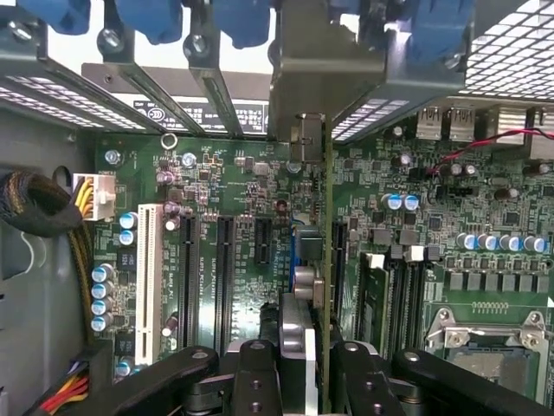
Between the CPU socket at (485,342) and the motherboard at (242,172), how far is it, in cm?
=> The direct distance between the motherboard at (242,172) and the CPU socket at (485,342) works out to 17.3cm.
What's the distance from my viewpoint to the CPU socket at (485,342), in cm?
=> Along the camera's viewing axis, the CPU socket at (485,342) is 19.9cm out.
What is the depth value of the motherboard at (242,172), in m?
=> The motherboard at (242,172) sits 0.190m from the camera.
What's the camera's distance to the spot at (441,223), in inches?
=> In this image, the depth of the spot at (441,223) is roughly 7.7in.
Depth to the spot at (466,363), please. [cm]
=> Looking through the camera, the spot at (466,363) is about 19.9cm away.
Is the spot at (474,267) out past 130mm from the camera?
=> Yes.
